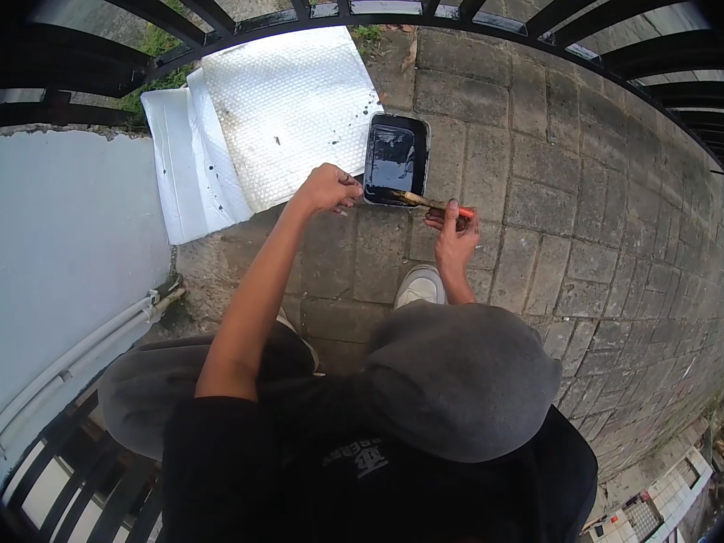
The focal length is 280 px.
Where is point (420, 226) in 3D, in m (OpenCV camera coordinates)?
(0.120, -0.092, 0.561)

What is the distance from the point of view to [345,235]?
577mm

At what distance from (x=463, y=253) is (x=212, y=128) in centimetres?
54.0

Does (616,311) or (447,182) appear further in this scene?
(616,311)

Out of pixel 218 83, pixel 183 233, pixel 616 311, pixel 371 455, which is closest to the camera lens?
pixel 371 455

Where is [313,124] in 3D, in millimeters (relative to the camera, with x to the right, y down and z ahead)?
(-96, -291, 489)

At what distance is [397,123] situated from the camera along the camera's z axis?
49.0 cm

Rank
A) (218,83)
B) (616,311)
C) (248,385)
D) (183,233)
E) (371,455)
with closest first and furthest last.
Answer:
(371,455), (248,385), (218,83), (183,233), (616,311)

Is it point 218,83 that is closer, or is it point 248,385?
point 248,385

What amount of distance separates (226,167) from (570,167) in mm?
761

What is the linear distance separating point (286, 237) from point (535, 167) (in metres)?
0.541

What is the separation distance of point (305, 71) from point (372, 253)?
16.40 inches

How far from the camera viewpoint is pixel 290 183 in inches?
19.78

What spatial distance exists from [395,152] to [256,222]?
334 mm

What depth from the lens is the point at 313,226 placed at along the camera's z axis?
58.0 centimetres

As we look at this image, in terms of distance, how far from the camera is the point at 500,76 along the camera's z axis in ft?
1.452

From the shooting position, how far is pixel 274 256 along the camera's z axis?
0.326 metres

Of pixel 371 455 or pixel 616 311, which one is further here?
pixel 616 311

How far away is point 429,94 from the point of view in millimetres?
474

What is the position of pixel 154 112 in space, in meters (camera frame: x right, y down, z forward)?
(-0.452, -0.350, 0.403)

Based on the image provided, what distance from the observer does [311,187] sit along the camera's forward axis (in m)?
0.387

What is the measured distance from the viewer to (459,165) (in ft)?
1.700

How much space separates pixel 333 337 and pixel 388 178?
1.254 ft
